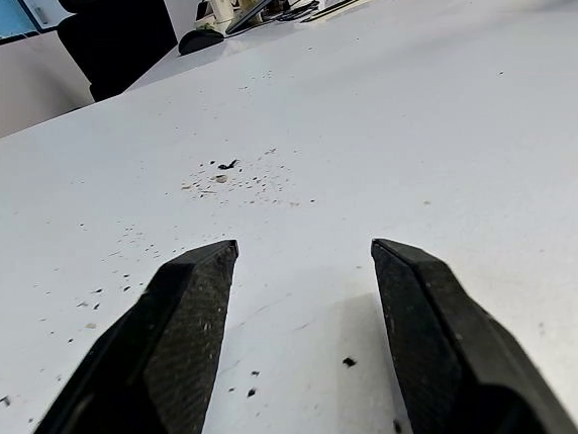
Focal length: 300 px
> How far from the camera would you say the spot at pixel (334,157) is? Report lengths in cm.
I'd estimate 18.5 centimeters.
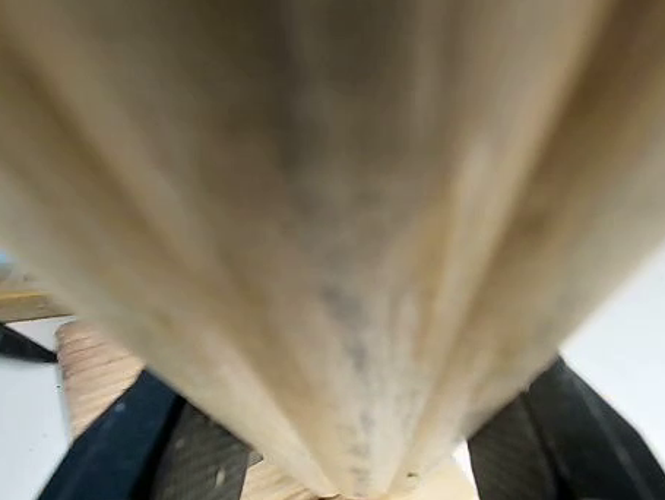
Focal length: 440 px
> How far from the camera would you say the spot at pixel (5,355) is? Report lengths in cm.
I'd estimate 25.4 centimeters.
